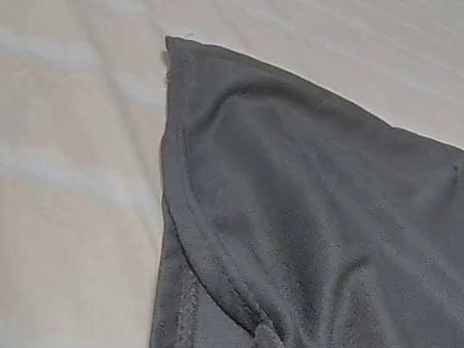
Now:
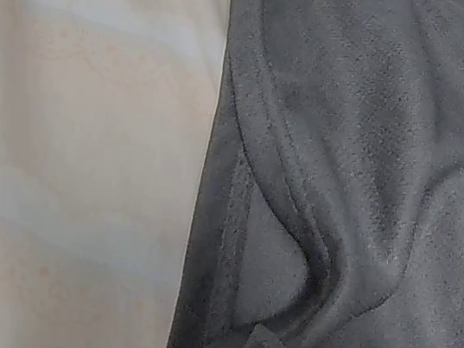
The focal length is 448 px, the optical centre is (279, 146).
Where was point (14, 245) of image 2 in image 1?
out of view
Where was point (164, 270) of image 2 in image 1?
out of view
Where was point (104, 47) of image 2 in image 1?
[50, 196]
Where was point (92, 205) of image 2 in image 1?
[50, 327]
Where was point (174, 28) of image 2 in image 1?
[107, 180]
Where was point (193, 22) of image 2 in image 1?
[123, 175]
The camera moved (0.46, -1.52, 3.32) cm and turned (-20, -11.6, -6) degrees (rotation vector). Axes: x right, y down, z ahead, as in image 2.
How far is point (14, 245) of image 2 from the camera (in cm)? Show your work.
Same point in image 1: out of view, so can't triangulate
Estimated depth ≈ 11.0 cm
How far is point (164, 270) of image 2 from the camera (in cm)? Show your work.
Same point in image 1: out of view, so can't triangulate
Estimated depth ≈ 12.5 cm
